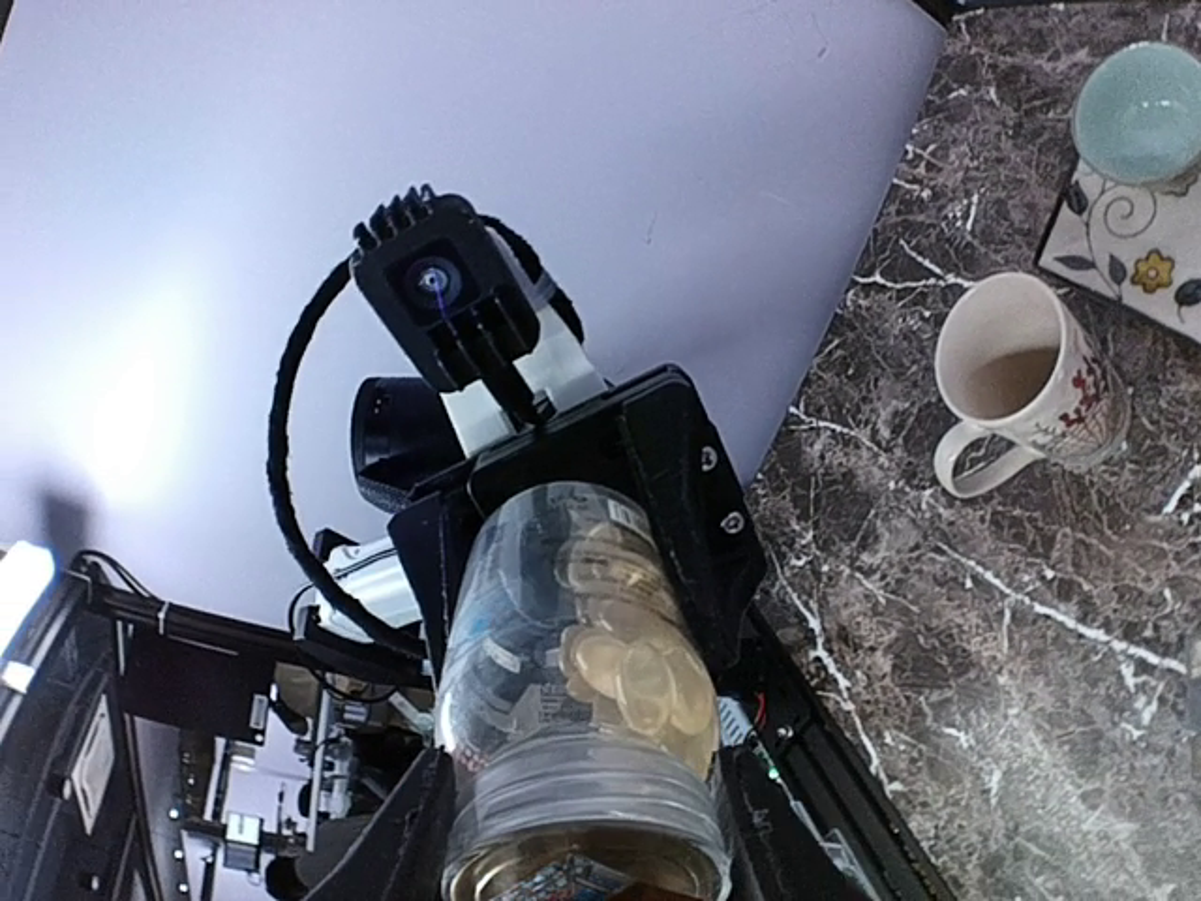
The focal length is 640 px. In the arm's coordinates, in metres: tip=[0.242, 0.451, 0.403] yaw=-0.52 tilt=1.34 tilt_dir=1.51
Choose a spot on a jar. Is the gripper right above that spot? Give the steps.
Jar: at (577, 702)
Going straight down, the gripper lands at: (585, 778)
Gap right in the image ~ 0.013 m
Gap up in the image ~ 0.010 m
Image right, in the arm's axes = (cos(yaw), sin(yaw)) = (cos(-0.52), sin(-0.52)) = (0.868, -0.497)
Image up, in the arm's axes = (-sin(yaw), cos(yaw)) = (0.497, 0.868)
Move = gap right * image right + gap up * image up = 0.013 * (0.868, -0.497) + 0.010 * (0.497, 0.868) = (0.016, 0.002) m
New position = tip + move = (0.242, 0.451) + (0.016, 0.002) = (0.258, 0.453) m
Distance to move = sqrt(0.016**2 + 0.002**2) = 0.016 m
Lined up (within 0.02 m)? 0.016 < 0.02, so yes
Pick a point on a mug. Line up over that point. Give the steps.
Mug: at (1023, 376)
Going straight down, the gripper lands at: (585, 778)
Gap right in the image ~ 0.001 m
Gap up in the image ~ 0.225 m
Image right, in the arm's axes = (cos(yaw), sin(yaw)) = (cos(-0.52), sin(-0.52)) = (0.868, -0.497)
Image up, in the arm's axes = (-sin(yaw), cos(yaw)) = (0.497, 0.868)
Move = gap right * image right + gap up * image up = 0.001 * (0.868, -0.497) + 0.225 * (0.497, 0.868) = (0.113, 0.195) m
New position = tip + move = (0.242, 0.451) + (0.113, 0.195) = (0.355, 0.646) m
Distance to move = sqrt(0.113**2 + 0.195**2) = 0.225 m
Lined up before moving (within 0.02 m)? 0.225 >= 0.02, so no
